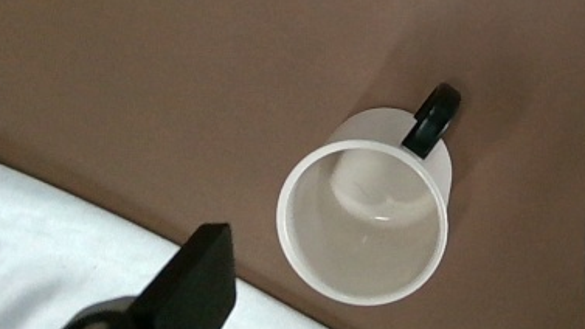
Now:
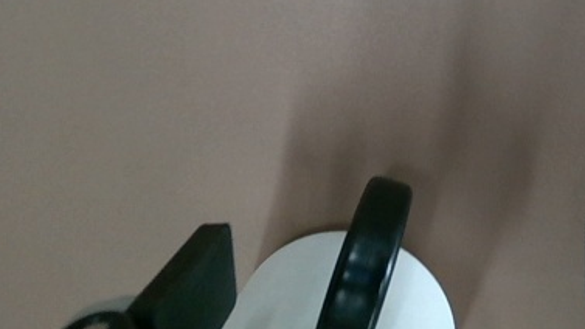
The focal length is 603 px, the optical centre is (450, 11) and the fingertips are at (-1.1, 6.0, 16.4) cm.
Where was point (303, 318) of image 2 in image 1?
[396, 134]
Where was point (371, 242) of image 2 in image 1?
[441, 109]
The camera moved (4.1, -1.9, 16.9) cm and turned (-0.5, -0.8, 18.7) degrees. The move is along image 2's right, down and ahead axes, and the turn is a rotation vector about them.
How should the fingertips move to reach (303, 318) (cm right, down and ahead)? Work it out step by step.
Same point in image 1: (396, 134)
Lens distortion: small
Without the rotation = (396, 134) rotated by (0.5, 0.8, -18.7) degrees = (446, 138)
Shift in y = 138 - 318 = -180 px
Pixels from centre = 138 - 11 = 127 px
Depth = (focal length * move down - pixels from centre * move ahead) / shift = (603 * (-1.9) - 127 * 16.9) / (-180) = (-1145.7 - 2146.3) / (-180) = -3292 / (-180) = 18.3 cm
Right of the camera = (x - centre x) * depth / focal length = (303 - 450) * 18.3 / 603 = -4.5 cm
Down from the camera = (y - centre y) * depth / focal length = (318 - 11) * 18.3 / 603 = 9.3 cm
Offset = (right, down, depth) - fingertips = (-4.5, 9.3, 18.3) - (-1.1, 6.0, 16.4) = (-3.4, 3.3, 1.9) cm
Between the fingers? no
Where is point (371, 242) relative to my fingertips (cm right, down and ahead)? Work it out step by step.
Same point in image 1: (441, 109)
Lens distortion: small
Without the rotation = (441, 109) rotated by (0.5, 0.8, -18.7) degrees = (480, 100)
Shift in y = 100 - 242 = -142 px
Pixels from centre = 100 - 11 = 89 px
Depth = (focal length * move down - pixels from centre * move ahead) / shift = (603 * (-1.9) - 89 * 16.9) / (-142) = (-1145.7 - 1504.1) / (-142) = -2649.8 / (-142) = 18.7 cm
Right of the camera = (x - centre x) * depth / focal length = (371 - 450) * 18.7 / 603 = -2.4 cm
Down from the camera = (y - centre y) * depth / focal length = (242 - 11) * 18.7 / 603 = 7.2 cm
Offset = (right, down, depth) - fingertips = (-2.4, 7.2, 18.7) - (-1.1, 6.0, 16.4) = (-1.3, 1.2, 2.3) cm
Between the fingers? no
